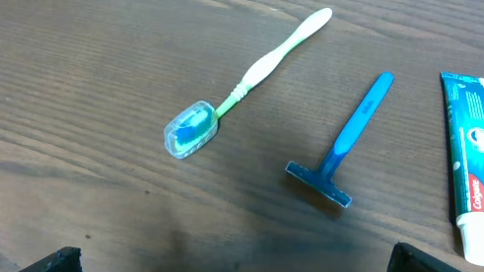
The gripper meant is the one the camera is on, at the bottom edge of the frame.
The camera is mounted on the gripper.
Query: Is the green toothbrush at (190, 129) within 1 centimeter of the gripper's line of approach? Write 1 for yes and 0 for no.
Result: 0
